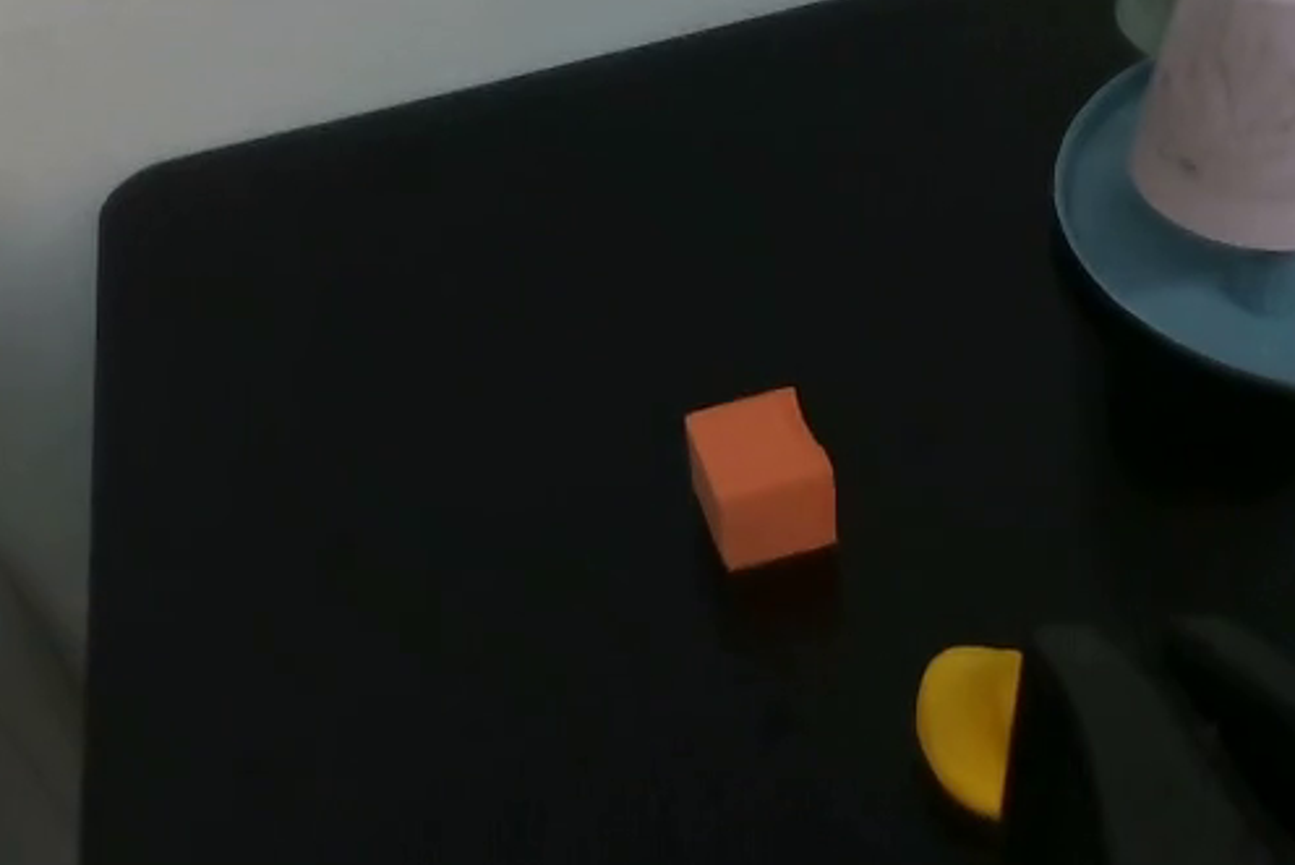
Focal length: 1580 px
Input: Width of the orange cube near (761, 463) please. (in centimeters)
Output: 4.4cm, roughly.
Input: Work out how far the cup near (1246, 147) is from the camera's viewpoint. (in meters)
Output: The cup near (1246, 147) sits about 0.488m away.
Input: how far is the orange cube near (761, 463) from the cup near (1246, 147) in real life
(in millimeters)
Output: 176mm
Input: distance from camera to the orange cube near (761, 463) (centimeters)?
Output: 50.7cm.
